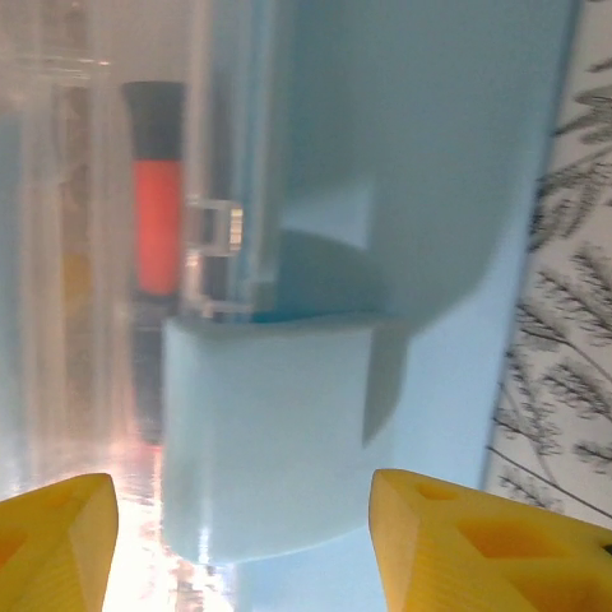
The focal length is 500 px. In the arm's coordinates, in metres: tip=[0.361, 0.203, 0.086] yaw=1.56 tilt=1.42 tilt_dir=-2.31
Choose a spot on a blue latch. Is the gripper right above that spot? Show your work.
Blue latch: pixel (272, 434)
Where the gripper would land: (243, 495)
Gap right in the picture: about 0.001 m
Gap up in the picture: about 0.011 m
Picture right, in the arm's axes = (cos(yaw), sin(yaw)) = (cos(1.56), sin(1.56)) = (0.011, 1.000)
Picture up, in the arm's axes = (-sin(yaw), cos(yaw)) = (-1.000, 0.011)
Move = gap right * picture right + gap up * picture up = 0.001 * (0.011, 1.000) + 0.011 * (-1.000, 0.011) = (-0.011, 0.001) m
Goal = tip + move = (0.361, 0.203) + (-0.011, 0.001) = (0.350, 0.204) m
Distance to move = sqrt((-0.011)^2 + 0.001^2) = 0.011 m
Lined up (within 0.02 m)? 0.011 < 0.02, so yes
